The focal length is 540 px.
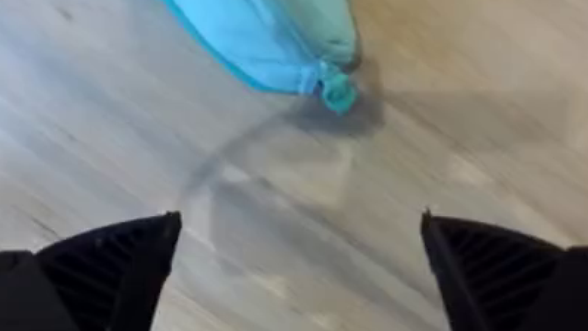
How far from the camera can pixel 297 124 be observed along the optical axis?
342 millimetres

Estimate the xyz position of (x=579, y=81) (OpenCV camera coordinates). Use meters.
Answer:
(0.176, -0.052, 0.332)

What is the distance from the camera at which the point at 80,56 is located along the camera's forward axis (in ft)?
1.114

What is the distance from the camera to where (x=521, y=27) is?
0.328 meters

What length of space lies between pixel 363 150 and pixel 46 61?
0.208 meters

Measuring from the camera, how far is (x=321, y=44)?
0.866 feet

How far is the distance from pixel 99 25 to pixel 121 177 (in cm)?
9.6

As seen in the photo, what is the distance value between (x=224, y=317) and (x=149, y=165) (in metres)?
0.114

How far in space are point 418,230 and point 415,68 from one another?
10.4cm

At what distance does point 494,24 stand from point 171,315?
281mm

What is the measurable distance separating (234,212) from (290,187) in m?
0.040

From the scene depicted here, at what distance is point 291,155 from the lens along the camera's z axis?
0.345m

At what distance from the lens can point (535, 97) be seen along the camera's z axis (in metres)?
0.334

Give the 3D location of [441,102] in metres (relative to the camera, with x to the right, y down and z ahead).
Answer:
(0.092, -0.039, 0.337)

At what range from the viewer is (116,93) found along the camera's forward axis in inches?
13.47

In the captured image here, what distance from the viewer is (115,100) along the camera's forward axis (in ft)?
1.125

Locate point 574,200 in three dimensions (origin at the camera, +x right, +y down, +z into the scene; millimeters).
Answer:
(179, 23, 343)

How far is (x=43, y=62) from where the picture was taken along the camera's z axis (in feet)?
1.117
